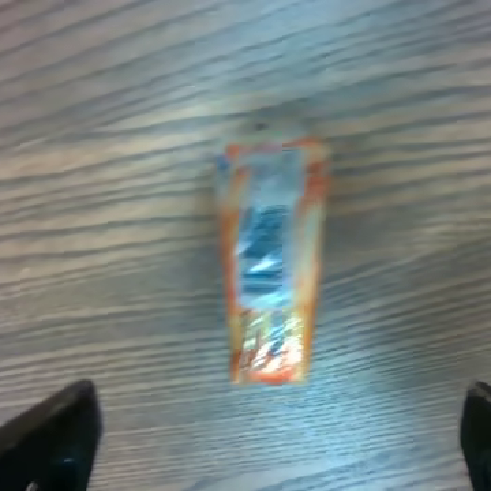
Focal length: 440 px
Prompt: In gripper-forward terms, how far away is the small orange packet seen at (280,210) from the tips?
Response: 52 millimeters

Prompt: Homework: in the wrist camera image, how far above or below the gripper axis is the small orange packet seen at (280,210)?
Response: 25 millimeters up

